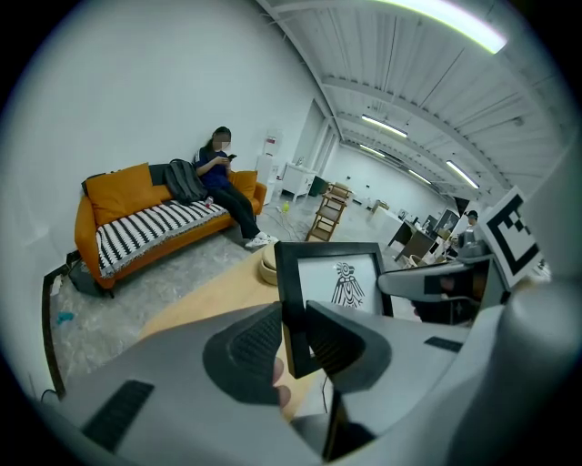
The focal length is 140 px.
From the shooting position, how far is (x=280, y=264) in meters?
0.12

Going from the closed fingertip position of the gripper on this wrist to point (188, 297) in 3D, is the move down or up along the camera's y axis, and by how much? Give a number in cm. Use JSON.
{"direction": "down", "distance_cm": 16.5}

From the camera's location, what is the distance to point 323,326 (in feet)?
0.28

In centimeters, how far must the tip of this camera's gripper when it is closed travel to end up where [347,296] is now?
5.8

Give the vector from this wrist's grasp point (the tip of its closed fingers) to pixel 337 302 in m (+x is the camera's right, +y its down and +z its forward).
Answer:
(0.039, 0.016, 0.017)

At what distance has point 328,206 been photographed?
203.0 cm

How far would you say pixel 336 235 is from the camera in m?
2.42

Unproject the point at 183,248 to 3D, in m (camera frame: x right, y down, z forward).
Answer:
(-0.984, 0.122, 1.058)

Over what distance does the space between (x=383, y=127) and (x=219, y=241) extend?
479.3cm

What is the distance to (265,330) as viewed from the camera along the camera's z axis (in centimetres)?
8.1

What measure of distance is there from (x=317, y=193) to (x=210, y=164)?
3.38 meters

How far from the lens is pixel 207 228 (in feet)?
3.37

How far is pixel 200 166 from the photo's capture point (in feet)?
3.80

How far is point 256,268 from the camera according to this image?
24.31 inches

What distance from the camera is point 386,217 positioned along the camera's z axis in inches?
132.29

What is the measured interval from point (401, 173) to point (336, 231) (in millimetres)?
4618

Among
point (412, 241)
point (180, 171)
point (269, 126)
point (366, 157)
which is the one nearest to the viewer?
point (180, 171)

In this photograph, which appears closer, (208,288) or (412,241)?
(208,288)

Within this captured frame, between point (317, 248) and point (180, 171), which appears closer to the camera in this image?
point (317, 248)

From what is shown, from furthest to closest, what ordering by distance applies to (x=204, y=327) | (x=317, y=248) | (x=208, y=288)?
(x=208, y=288) → (x=317, y=248) → (x=204, y=327)

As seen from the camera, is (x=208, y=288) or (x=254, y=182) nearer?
(x=208, y=288)

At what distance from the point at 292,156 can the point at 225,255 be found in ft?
8.97

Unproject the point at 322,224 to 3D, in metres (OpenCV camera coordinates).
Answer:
(0.516, -0.172, 2.270)

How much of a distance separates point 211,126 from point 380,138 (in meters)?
5.07

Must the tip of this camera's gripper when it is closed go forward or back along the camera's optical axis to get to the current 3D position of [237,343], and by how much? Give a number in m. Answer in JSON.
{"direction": "back", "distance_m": 0.053}

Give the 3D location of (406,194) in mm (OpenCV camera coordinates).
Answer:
(4702, -1648, 4531)

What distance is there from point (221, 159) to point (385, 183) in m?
5.84
